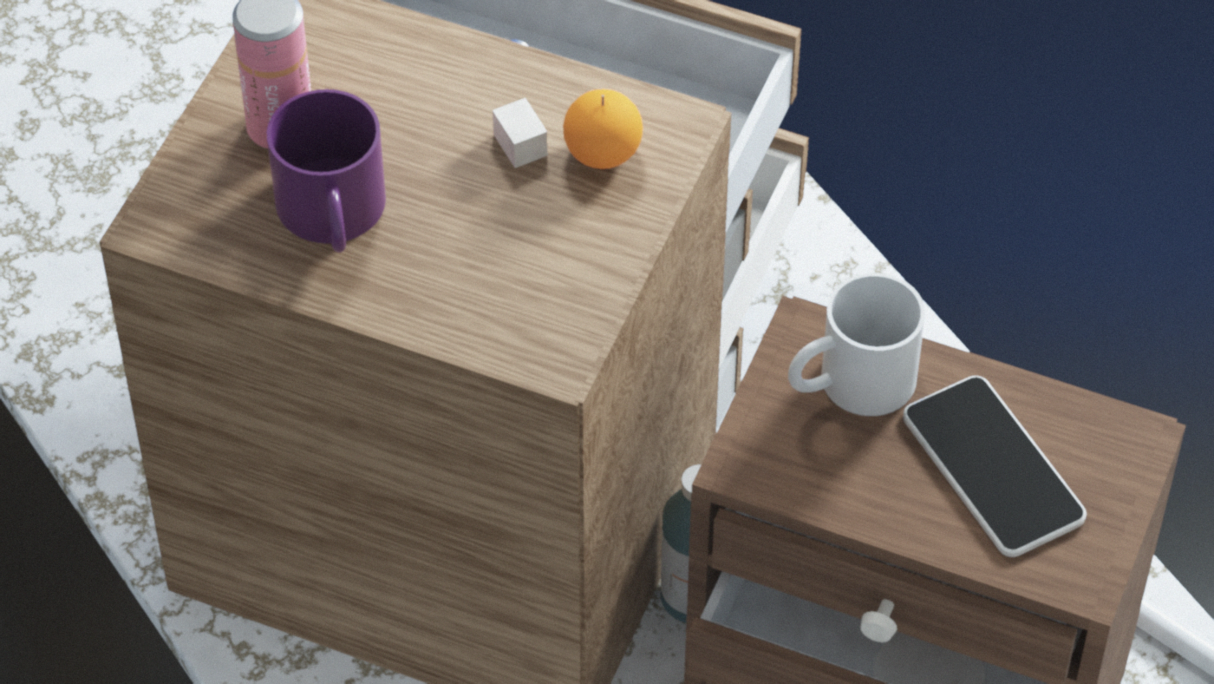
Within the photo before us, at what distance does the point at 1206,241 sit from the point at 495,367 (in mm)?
2036

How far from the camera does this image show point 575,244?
2.476m

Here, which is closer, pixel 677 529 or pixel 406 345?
pixel 406 345

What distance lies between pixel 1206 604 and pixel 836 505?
154.6 cm

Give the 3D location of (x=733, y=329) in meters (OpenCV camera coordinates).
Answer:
(0.112, -0.011, 2.886)

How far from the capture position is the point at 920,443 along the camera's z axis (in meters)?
2.505

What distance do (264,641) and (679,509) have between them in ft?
1.279

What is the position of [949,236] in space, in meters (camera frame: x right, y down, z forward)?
(0.447, -0.138, 4.247)

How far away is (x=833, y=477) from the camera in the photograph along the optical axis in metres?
2.488

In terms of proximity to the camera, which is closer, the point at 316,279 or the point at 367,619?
the point at 316,279

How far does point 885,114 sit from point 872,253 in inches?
51.52

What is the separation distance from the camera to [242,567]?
277.5cm

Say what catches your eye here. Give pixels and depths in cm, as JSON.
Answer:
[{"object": "phone", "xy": [994, 466], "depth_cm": 248.4}, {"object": "mug", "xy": [327, 166], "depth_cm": 251.7}]

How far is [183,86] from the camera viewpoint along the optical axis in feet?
10.550

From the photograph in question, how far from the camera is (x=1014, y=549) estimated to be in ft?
8.001

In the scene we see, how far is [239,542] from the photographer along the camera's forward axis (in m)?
2.744

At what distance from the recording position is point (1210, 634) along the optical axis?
283.4 centimetres

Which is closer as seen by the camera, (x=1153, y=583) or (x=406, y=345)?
(x=406, y=345)
